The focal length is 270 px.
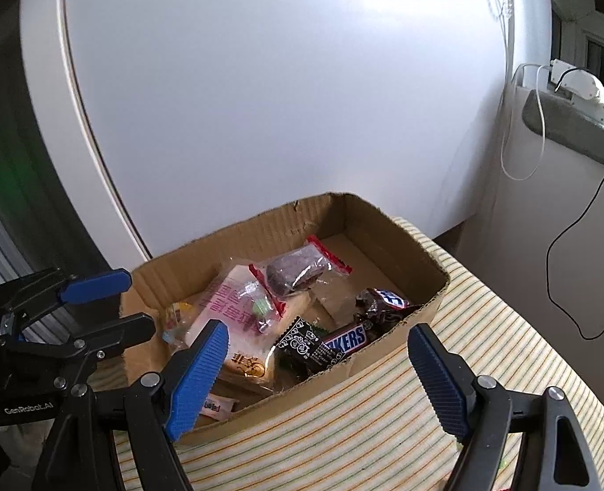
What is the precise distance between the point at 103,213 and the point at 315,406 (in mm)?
240

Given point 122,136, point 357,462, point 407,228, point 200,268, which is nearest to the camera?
point 357,462

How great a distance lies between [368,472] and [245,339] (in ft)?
0.451

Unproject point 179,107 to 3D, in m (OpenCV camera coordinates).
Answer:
(-0.100, -0.111, 0.185)

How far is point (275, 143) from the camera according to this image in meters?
0.247

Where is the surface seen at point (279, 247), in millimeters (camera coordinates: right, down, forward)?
(-25, 2, 302)

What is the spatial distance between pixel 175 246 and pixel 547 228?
59.1 cm

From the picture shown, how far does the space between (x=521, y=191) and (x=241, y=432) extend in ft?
1.894

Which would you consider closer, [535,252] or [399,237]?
[399,237]

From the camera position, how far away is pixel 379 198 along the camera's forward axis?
0.359m

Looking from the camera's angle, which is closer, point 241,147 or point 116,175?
point 116,175

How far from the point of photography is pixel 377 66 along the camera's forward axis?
0.241 metres

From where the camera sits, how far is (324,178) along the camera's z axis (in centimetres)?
29.7

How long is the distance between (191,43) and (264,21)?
6.3cm

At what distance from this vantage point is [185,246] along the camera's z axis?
0.835ft

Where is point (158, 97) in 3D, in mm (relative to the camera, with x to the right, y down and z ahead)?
(-114, -117, 171)

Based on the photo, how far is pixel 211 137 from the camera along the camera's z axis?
21.4 cm

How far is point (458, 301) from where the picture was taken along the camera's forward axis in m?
0.239

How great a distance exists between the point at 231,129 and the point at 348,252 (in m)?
0.180

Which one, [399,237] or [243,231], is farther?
[243,231]

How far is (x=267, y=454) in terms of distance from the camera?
158 mm

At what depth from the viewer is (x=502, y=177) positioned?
1.405 feet

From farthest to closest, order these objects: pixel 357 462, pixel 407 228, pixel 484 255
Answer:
pixel 484 255
pixel 407 228
pixel 357 462
